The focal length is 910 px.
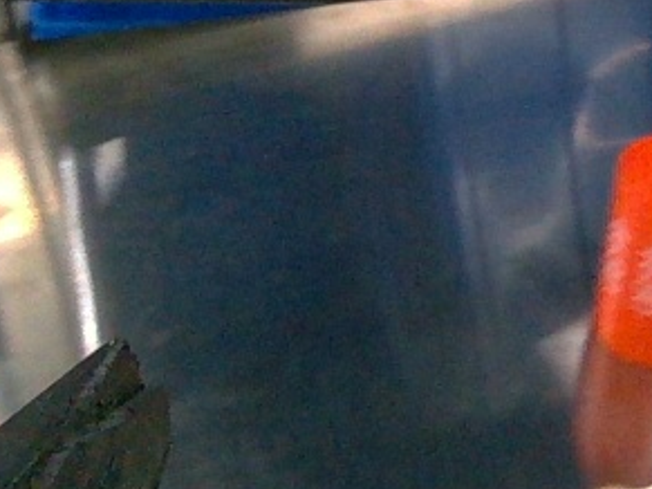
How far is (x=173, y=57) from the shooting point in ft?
1.867

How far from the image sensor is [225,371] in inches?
14.70

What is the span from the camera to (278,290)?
406 millimetres

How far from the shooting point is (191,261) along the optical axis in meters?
0.426

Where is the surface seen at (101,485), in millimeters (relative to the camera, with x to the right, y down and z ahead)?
(-21, 23, 90)

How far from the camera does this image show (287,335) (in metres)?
0.385

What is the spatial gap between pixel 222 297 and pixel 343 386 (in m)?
0.076

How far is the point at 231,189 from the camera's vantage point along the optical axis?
46.5cm

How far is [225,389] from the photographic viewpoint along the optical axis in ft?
1.201

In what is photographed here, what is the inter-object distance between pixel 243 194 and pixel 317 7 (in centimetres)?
19.8

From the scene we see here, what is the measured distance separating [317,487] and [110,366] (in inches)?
9.63

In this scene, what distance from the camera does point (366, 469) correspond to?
13.07 inches

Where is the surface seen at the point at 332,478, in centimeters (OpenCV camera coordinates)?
(0.3, 8.3, 33.0)

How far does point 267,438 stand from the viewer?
34.6 cm

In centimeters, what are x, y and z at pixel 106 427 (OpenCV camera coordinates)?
(-2.0, 1.7, 9.0)
